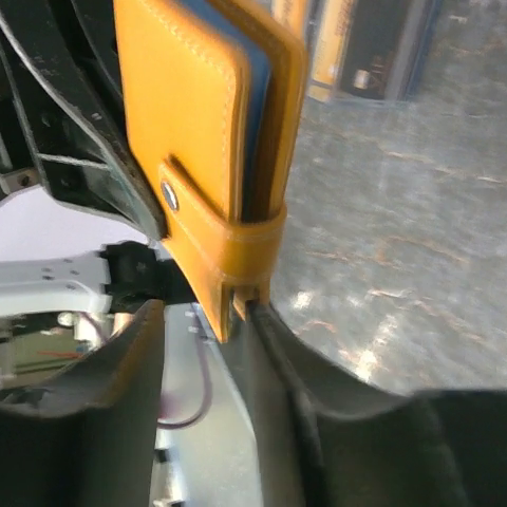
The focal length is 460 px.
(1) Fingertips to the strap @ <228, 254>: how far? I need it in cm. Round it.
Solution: Around 3 cm
